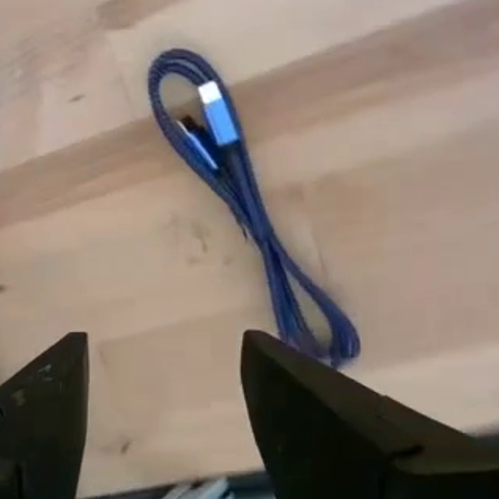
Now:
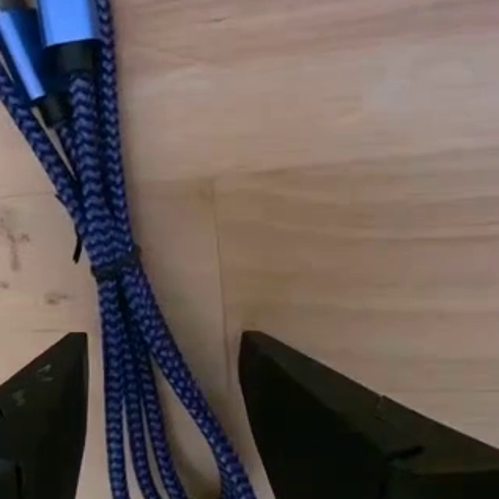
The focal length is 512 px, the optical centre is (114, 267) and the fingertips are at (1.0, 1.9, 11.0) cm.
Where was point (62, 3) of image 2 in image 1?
[221, 126]
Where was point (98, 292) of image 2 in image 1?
[257, 250]
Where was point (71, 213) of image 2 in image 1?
[236, 217]
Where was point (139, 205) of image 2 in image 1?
[267, 204]
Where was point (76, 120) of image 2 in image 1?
[235, 172]
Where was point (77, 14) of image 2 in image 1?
[229, 129]
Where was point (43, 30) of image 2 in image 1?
[214, 140]
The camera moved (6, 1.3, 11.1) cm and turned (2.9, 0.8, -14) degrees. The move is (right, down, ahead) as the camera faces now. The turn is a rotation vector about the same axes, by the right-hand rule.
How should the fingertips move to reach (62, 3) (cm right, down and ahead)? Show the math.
Match in image 1: (221, 126)
Lens distortion: small
Corrected for the turn = (221, 126) rotated by (-2.9, -0.8, 14) degrees = (240, 182)
Shift in y = 182 - 3 = 179 px
Pixels from centre = 182 - 267 = -85 px
Depth = (focal length × move down - pixels from centre × move ahead) / shift = (512 × 1.3 - (-85) × 11.1) / 179 = (665.6 - (-943.5)) / 179 = 1609.1 / 179 = 9.0 cm
Right of the camera = (x - centre x) × depth / focal length = (62 - 114) × 9.0 / 512 = -0.9 cm
Down from the camera = (y - centre y) × depth / focal length = (3 - 267) × 9.0 / 512 = -4.6 cm
From the fingertips = (right, down, depth) - fingertips = (-0.9, -4.6, 9.0) - (1.0, 1.9, 11.0) = (-1.9, -6.5, -2.0) cm
Is that point where the fingertips would close? no
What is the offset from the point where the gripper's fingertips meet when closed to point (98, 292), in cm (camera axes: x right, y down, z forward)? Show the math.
Match in image 1: (257, 250)
Lens distortion: small
Corrected for the turn = (257, 250) rotated by (-2.9, -0.8, 14) degrees = (246, 310)
Shift in x = 246 - 98 = 148 px
Pixels from centre = 246 - 114 = 132 px
Depth = (focal length × move right - pixels from centre × move ahead) / shift = (512 × 6 - 132 × 11.1) / 148 = (3072 - 1465.2) / 148 = 1606.8 / 148 = 10.9 cm
Right of the camera = (x - centre x) × depth / focal length = (98 - 114) × 10.9 / 512 = -0.3 cm
Down from the camera = (y - centre y) × depth / focal length = (292 - 267) × 10.9 / 512 = 0.5 cm
From the fingertips = (right, down, depth) - fingertips = (-0.3, 0.5, 10.9) - (1.0, 1.9, 11.0) = (-1.3, -1.4, -0.1) cm
Is that point where the fingertips would close? maybe
